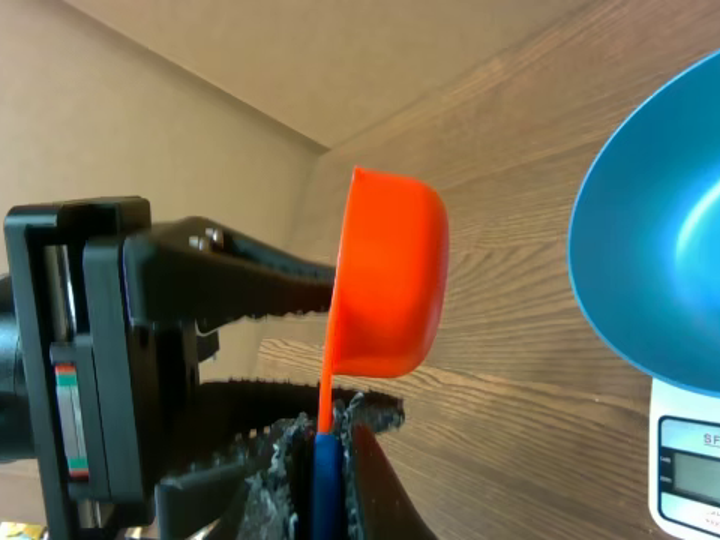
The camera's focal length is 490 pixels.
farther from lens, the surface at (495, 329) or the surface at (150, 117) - The surface at (150, 117)
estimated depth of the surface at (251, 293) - 0.126 m
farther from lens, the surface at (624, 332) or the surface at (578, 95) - The surface at (578, 95)
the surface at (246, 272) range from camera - 0.124 m
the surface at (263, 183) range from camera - 0.875 m
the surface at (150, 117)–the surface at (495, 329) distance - 0.631 m
